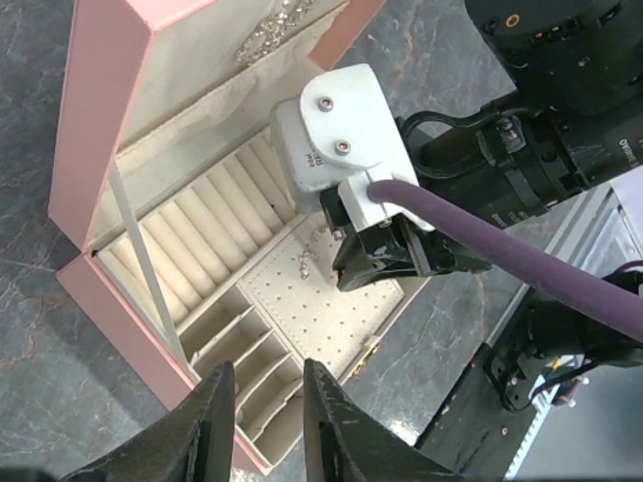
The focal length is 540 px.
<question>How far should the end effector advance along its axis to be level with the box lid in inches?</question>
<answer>5.3 inches</answer>
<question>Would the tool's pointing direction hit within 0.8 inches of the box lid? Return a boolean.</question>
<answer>false</answer>
